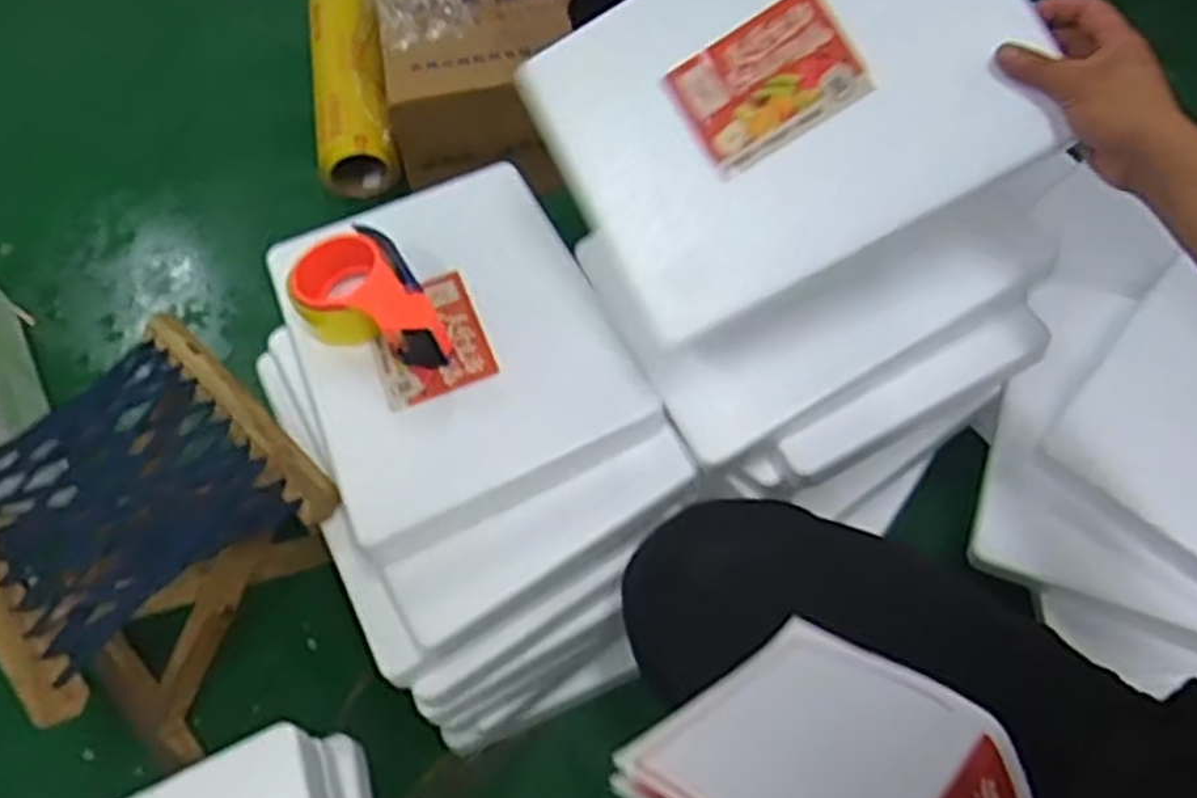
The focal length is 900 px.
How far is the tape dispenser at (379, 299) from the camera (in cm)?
77.6
